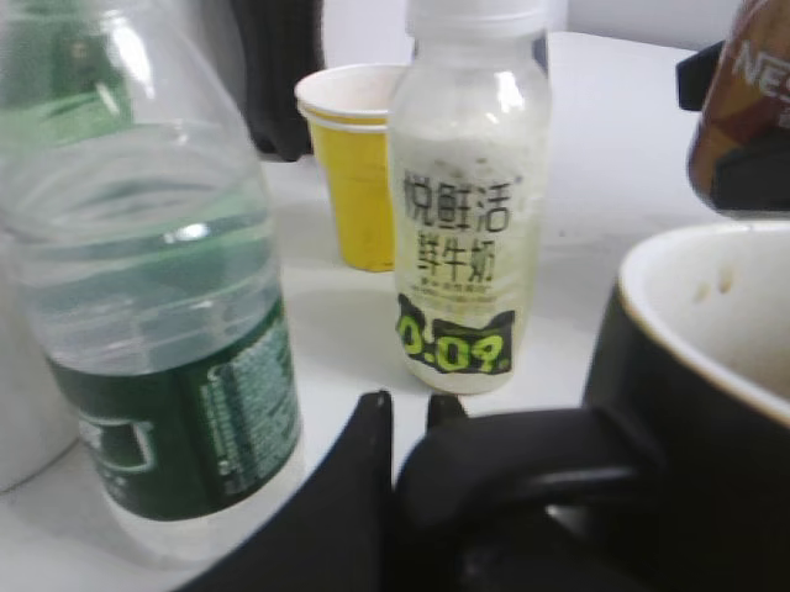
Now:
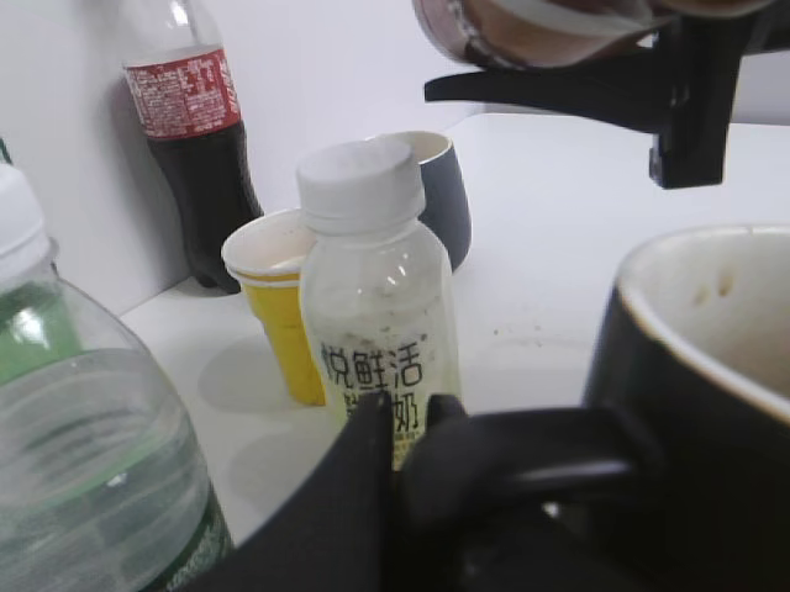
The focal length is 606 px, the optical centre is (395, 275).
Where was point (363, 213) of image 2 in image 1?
[481, 18]
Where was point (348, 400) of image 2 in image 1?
[423, 239]
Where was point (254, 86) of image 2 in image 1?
out of view
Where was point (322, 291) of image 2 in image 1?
[416, 111]
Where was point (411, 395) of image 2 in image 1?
[491, 244]
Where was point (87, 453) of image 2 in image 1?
[167, 197]
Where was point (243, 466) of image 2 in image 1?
[292, 314]
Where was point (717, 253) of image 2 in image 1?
moved
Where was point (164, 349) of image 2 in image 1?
hidden
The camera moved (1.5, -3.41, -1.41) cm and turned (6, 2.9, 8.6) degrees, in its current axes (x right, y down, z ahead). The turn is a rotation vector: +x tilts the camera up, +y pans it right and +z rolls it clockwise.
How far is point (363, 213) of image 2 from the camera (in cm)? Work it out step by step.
Same point in image 1: (481, 18)
Lens distortion: small
With the camera's turn undone = (481, 18) rotated by (-6, -2.9, -8.6) degrees = (414, 83)
Parallax in y = 83 - 213 = -130 px
Pixels from centre = 83 - 275 = -192 px
Depth = (focal length · move down - pixels from centre · move ahead) / parallax = (606 · (-3.41) - (-192) · (-1.41)) / (-130) = (-2066.46 - 270.72) / (-130) = -2337.18 / (-130) = 18.0 cm
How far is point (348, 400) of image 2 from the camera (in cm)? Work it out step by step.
Same point in image 1: (423, 239)
Lens distortion: small
With the camera's turn undone = (423, 239) rotated by (-6, -2.9, -8.6) degrees = (391, 301)
Parallax in y = 301 - 400 = -99 px
Pixels from centre = 301 - 275 = 26 px
Depth = (focal length · move down - pixels from centre · move ahead) / parallax = (606 · (-3.41) - 26 · (-1.41)) / (-99) = (-2066.46 - (-36.66)) / (-99) = -2029.8 / (-99) = 20.5 cm
